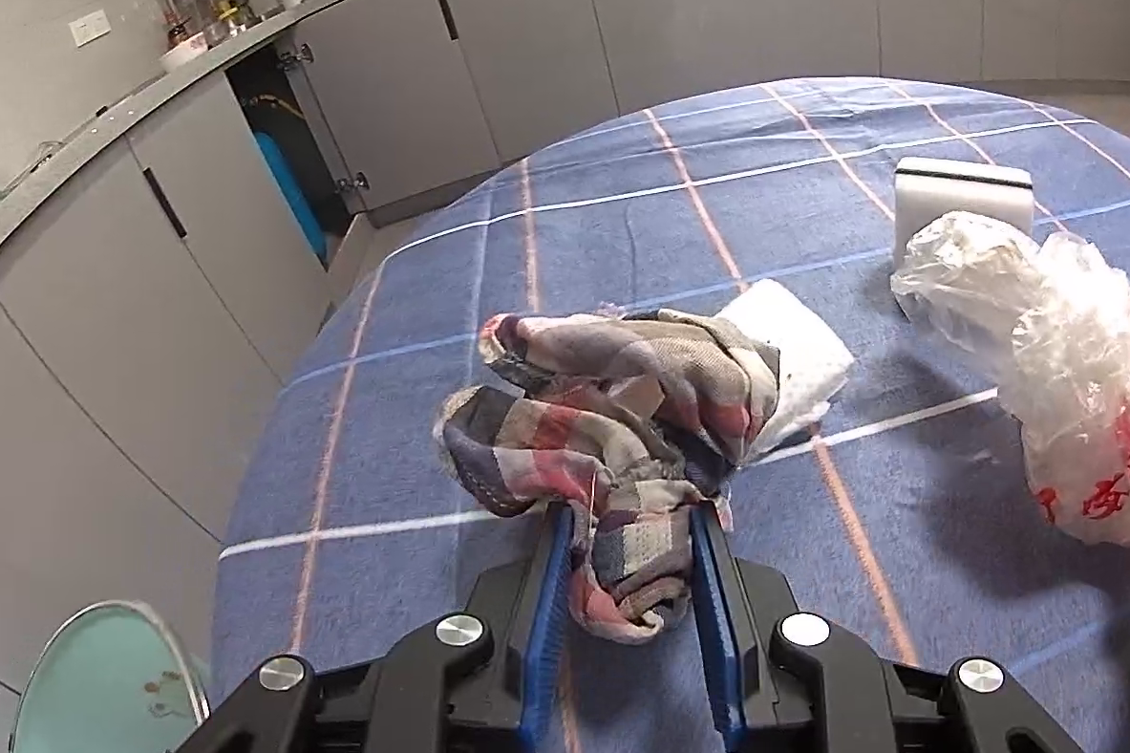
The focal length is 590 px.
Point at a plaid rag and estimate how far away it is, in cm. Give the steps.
Pixel: (633, 417)
Edges: (465, 389), (720, 504)
Span in pixels = √((720 − 465)² + (504 − 389)²) = 280 px
Physical span ≈ 6.4 cm
Distance = focal length × physical span / span in pixels = 590 × 6.4 / 280 = 13.5 cm
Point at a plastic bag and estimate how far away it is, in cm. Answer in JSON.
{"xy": [1105, 382], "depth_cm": 10.8}
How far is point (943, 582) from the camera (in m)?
0.14
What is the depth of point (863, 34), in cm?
148.5
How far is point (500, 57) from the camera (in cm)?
144.2
